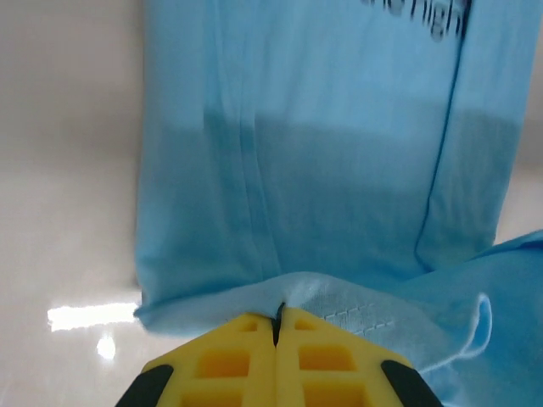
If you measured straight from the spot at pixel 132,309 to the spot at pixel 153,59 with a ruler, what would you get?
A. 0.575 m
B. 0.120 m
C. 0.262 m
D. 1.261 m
B. 0.120 m
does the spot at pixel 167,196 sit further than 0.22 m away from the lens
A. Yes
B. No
B. No
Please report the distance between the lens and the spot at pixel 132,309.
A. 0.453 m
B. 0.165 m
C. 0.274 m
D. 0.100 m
B. 0.165 m
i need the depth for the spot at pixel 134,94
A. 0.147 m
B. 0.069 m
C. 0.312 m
A. 0.147 m
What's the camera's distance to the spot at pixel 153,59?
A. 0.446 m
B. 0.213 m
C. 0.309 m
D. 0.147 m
D. 0.147 m
